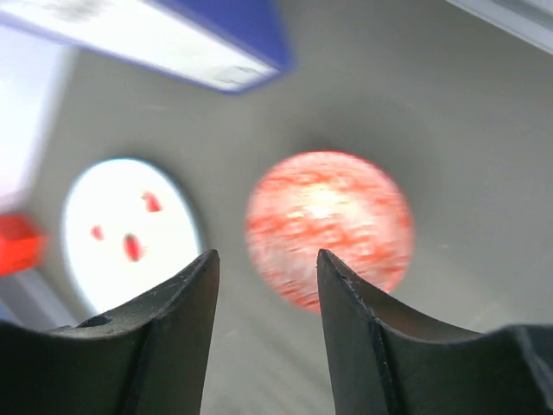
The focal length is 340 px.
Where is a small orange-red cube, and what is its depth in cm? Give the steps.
Pixel: (22, 239)
Endpoints: (22, 214), (22, 270)
Size in pixels = 270 − 214 = 56 px
True size ≈ 8.0 cm
Distance from the camera = focal length × true size / size in pixels = 340 × 8.0 / 56 = 48.6 cm
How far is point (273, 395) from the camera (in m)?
0.35
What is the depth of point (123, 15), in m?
0.17
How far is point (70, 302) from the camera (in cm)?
48.4
